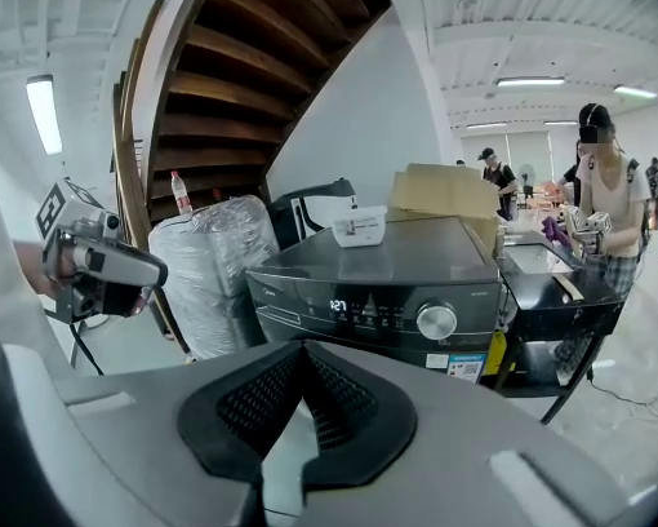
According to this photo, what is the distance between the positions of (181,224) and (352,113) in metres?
1.585

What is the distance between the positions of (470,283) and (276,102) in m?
1.835

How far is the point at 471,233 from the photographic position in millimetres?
472

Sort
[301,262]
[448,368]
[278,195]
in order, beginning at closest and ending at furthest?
[448,368], [301,262], [278,195]

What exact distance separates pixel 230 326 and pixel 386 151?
1681 millimetres

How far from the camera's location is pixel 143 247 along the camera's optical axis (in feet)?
3.601

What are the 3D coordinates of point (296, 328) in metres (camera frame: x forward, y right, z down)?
(0.487, -0.083, 0.169)

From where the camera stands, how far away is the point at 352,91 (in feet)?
4.286

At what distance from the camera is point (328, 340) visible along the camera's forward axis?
438mm

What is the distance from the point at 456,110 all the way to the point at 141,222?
5.887m

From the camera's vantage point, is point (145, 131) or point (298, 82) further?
point (298, 82)

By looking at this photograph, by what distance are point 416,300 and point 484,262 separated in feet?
0.487

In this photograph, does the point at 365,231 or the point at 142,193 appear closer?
the point at 365,231

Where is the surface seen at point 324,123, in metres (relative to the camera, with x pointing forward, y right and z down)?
(1.517, -0.016, -1.268)

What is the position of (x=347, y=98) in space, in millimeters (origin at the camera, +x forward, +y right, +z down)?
(1352, 196, -1403)

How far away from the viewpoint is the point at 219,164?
1.371 m

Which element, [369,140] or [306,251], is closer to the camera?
[306,251]

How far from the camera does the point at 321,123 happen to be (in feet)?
4.996

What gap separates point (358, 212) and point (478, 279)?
0.331 m

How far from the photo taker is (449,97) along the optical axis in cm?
276.4

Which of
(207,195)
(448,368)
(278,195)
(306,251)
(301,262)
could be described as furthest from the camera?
(278,195)

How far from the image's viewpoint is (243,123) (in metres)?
1.261

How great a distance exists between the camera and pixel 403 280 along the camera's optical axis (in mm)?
325
